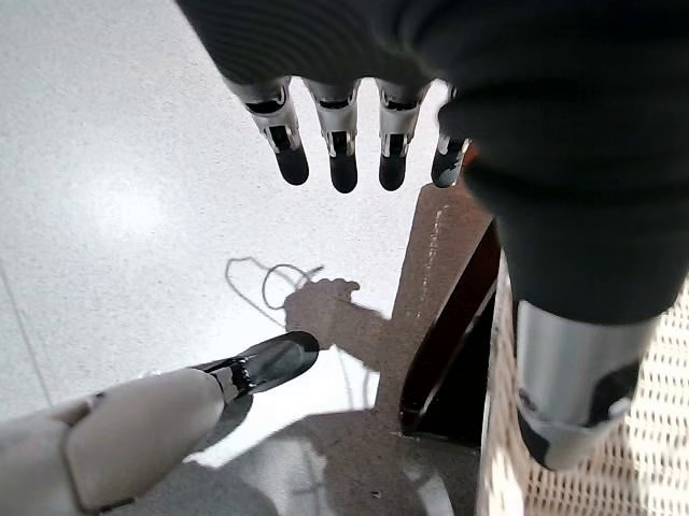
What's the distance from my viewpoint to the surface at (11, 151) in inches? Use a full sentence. Measured from the camera, the surface at (11, 151) is 19.8 inches away.
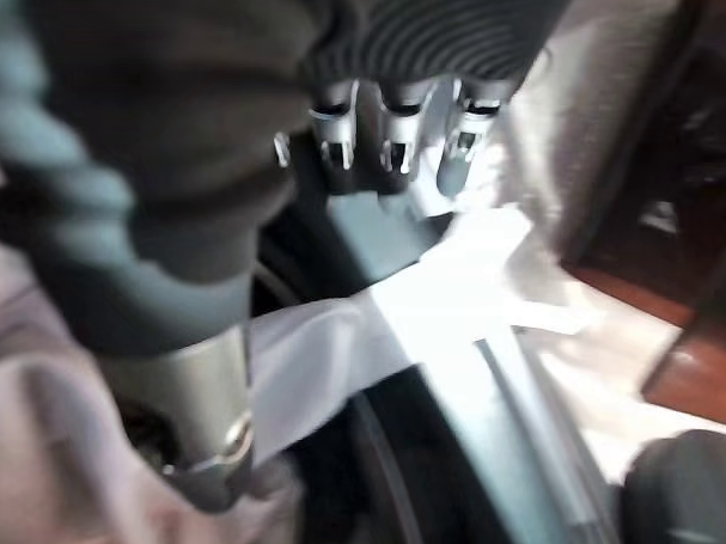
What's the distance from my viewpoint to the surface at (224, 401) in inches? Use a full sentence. Measured from the camera, the surface at (224, 401) is 3.0 inches away.
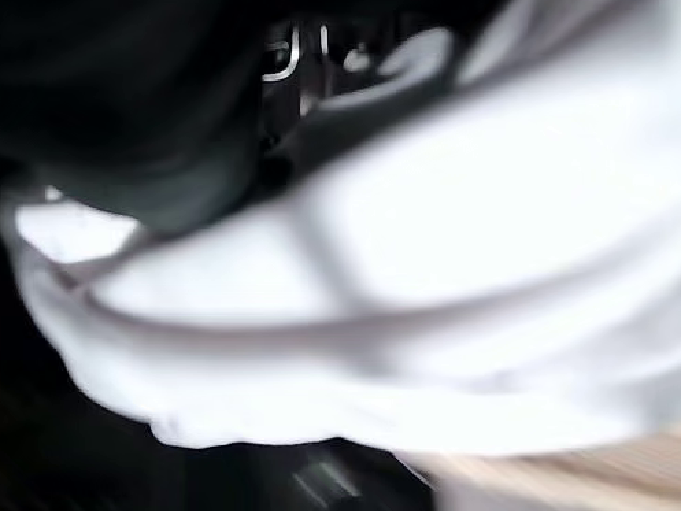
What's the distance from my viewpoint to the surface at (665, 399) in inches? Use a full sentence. Measured from the camera, the surface at (665, 399) is 4.4 inches away.
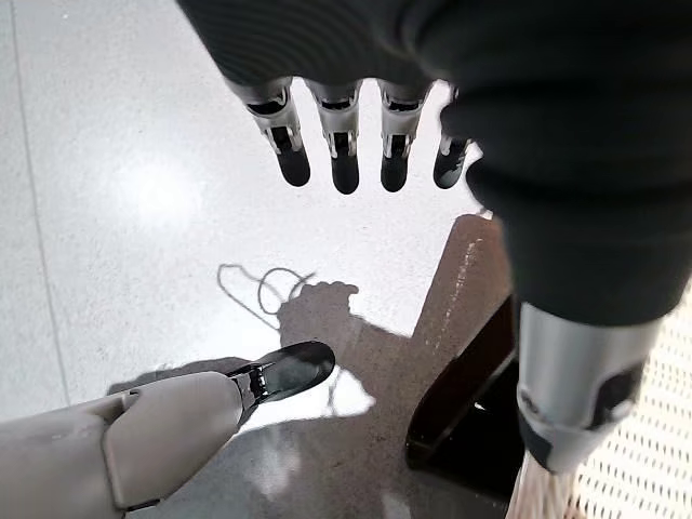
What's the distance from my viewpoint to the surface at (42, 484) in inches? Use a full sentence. Measured from the camera, the surface at (42, 484) is 5.8 inches away.
